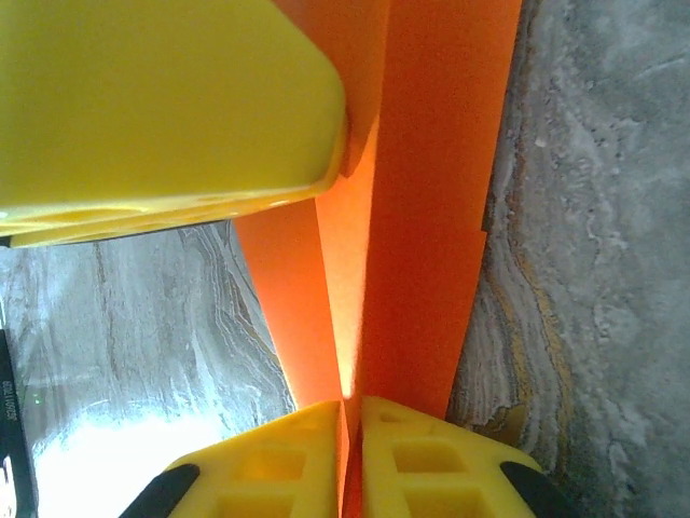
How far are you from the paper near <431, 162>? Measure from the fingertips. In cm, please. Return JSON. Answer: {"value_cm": 5.8}
